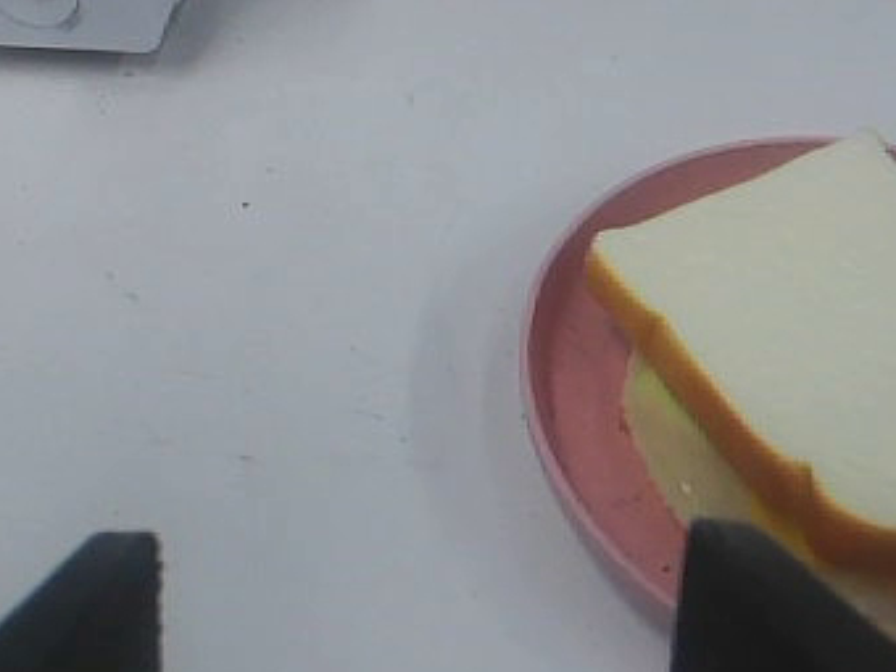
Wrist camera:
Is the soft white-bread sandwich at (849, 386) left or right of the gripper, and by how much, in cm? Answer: right 12.3
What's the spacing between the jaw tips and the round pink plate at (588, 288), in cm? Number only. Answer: 29.7
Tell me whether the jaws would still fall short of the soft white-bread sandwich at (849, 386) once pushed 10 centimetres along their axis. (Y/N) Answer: Y
